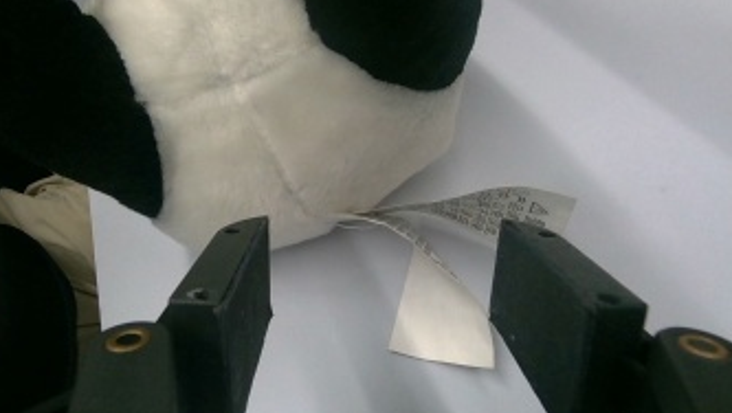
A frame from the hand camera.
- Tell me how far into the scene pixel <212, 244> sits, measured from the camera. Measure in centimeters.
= 9.0
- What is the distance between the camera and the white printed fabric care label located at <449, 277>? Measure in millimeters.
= 170
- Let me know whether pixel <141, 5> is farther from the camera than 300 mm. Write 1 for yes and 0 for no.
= 0
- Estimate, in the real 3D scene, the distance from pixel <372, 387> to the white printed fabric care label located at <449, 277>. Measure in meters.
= 0.046
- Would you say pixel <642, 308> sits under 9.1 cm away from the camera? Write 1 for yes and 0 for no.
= 1
